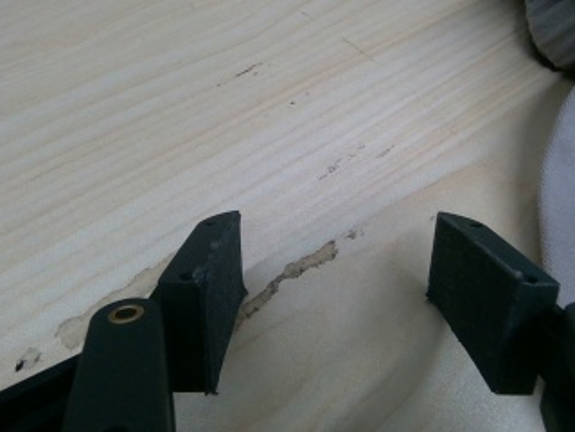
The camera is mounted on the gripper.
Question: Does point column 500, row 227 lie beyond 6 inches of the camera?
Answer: no

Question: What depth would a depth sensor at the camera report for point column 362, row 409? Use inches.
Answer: 3.7 inches

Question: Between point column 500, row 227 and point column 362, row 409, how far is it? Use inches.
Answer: 2.5 inches

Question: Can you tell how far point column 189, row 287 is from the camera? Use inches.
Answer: 2.6 inches

